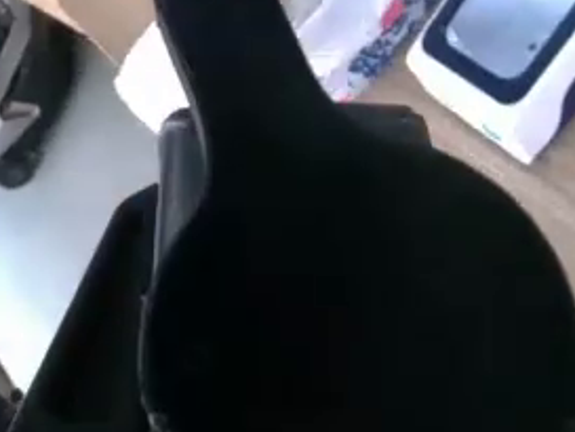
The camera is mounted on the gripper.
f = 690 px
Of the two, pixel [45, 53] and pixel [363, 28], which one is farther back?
Farther: pixel [45, 53]
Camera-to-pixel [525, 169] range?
It's 0.44 meters away.
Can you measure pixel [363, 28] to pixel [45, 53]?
approx 1.65 meters
